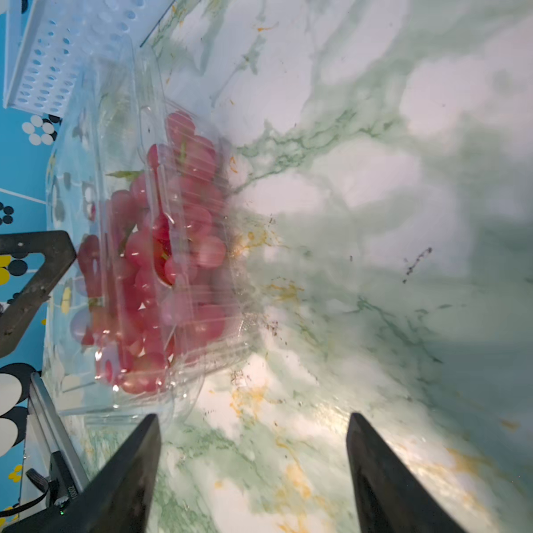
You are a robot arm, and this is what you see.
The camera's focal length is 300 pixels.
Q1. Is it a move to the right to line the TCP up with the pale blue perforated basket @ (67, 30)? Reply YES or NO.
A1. NO

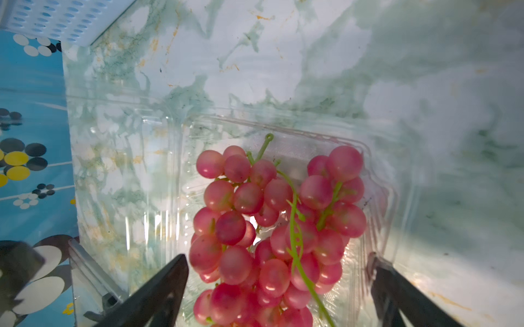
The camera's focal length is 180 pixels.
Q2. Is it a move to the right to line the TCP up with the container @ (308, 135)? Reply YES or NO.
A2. YES

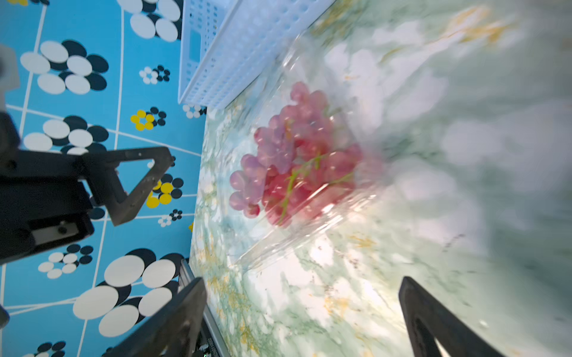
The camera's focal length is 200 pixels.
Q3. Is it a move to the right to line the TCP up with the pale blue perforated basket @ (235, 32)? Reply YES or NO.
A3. NO

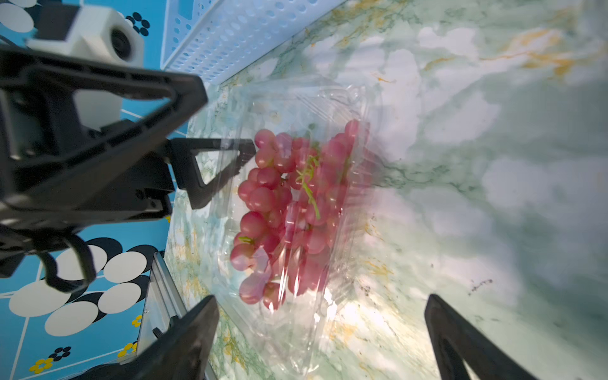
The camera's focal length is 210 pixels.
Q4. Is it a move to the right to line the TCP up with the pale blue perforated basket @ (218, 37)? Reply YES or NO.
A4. NO

